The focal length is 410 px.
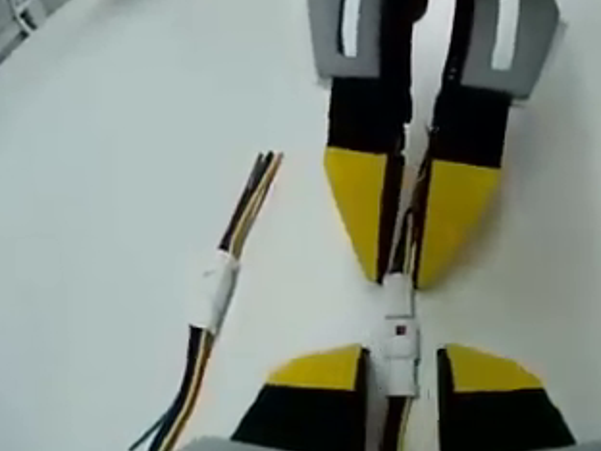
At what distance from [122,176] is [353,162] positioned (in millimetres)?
182

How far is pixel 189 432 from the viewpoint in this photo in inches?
5.49

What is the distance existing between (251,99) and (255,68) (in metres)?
0.037

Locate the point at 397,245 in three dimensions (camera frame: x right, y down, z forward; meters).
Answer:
(0.037, 0.008, 0.152)

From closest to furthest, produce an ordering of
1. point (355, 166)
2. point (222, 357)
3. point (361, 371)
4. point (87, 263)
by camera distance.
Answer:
point (361, 371), point (355, 166), point (222, 357), point (87, 263)

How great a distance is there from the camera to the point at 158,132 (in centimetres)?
26.4

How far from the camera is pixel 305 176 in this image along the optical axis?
0.193 m

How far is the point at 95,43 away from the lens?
1.572 ft

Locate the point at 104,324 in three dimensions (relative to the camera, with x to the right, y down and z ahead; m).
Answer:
(-0.099, 0.051, 0.183)

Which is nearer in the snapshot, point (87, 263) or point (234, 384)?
point (234, 384)

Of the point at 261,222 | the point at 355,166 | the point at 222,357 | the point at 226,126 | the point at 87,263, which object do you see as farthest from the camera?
the point at 226,126

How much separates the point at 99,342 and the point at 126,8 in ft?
1.825

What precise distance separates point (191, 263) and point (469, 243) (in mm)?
122

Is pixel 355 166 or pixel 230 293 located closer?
pixel 355 166

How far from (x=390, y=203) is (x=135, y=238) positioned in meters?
0.143

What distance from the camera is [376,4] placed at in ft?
0.364

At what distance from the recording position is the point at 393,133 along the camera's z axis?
0.123 m

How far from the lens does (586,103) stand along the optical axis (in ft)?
0.524

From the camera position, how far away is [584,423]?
0.093 metres

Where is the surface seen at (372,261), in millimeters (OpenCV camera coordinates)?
(25, 12, 140)

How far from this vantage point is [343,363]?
0.349 ft

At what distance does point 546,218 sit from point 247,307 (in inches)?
4.87
